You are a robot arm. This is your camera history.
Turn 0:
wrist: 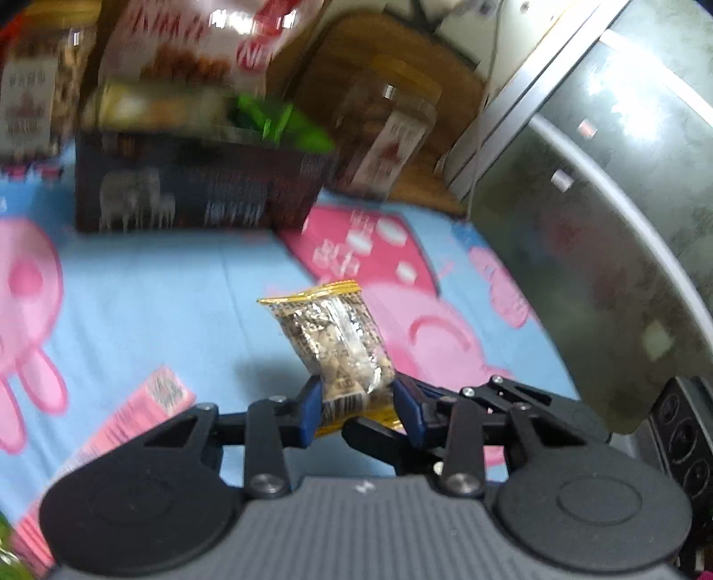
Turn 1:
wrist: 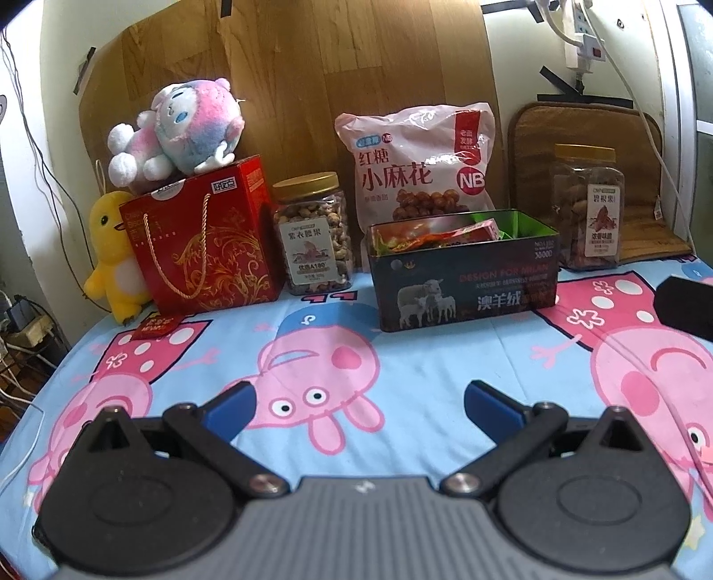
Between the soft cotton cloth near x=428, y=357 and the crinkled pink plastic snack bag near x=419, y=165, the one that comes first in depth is the soft cotton cloth.
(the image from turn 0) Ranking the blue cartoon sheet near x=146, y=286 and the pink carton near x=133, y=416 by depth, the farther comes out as the blue cartoon sheet.
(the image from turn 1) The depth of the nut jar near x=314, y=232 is 16 inches.
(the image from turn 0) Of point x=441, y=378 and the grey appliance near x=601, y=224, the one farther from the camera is the grey appliance near x=601, y=224.
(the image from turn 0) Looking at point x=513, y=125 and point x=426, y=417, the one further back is point x=513, y=125.
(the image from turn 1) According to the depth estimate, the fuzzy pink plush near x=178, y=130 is 13 inches from the camera.
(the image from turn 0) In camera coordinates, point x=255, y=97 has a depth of 11 inches.
